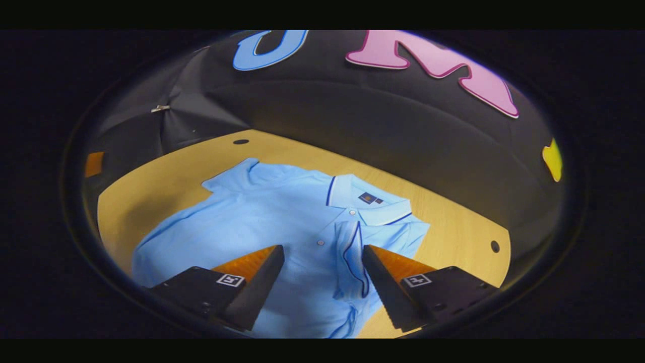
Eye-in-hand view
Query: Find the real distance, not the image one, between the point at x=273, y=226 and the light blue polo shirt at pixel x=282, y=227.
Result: The distance separating the point at x=273, y=226 and the light blue polo shirt at pixel x=282, y=227 is roughly 1.4 cm.
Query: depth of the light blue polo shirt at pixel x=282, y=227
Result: By my estimate, the light blue polo shirt at pixel x=282, y=227 is 22.9 cm from the camera.
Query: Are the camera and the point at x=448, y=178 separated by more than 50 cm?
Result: Nope
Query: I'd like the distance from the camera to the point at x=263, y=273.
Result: The picture puts the point at x=263, y=273 at a depth of 8.9 cm.
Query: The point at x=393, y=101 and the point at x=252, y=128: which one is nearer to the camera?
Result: Of the point at x=393, y=101 and the point at x=252, y=128, the one in front from the camera's view is the point at x=393, y=101.
